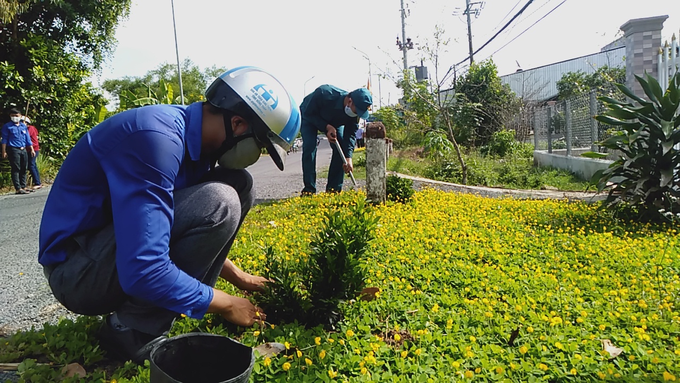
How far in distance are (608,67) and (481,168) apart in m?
12.6

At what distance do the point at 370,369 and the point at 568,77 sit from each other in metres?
25.0

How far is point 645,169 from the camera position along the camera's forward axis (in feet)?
16.2

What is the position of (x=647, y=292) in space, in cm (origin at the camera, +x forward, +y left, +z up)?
(296, -191, -63)

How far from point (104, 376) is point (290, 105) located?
4.75 feet

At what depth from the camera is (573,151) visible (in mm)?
11219

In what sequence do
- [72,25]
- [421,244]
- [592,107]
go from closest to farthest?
1. [421,244]
2. [592,107]
3. [72,25]

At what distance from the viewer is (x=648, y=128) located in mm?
5000

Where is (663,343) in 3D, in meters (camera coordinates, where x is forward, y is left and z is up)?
(2.34, -1.59, -0.75)

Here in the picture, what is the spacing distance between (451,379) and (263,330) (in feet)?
3.10

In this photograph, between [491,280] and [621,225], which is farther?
[621,225]

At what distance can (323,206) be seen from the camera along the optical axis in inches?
230

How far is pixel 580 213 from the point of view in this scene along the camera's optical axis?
5395 mm

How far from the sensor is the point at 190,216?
6.73ft

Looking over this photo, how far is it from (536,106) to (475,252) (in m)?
17.9

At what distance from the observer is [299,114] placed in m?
2.39

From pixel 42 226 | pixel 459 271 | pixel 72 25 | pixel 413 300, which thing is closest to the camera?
pixel 42 226

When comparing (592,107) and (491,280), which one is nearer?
(491,280)

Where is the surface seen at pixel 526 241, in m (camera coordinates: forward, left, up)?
(4.21, -1.65, -0.44)

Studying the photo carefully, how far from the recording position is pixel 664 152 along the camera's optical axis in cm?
479

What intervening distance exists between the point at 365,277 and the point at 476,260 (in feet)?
4.42

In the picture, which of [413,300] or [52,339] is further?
[413,300]

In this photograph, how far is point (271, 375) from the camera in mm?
2064
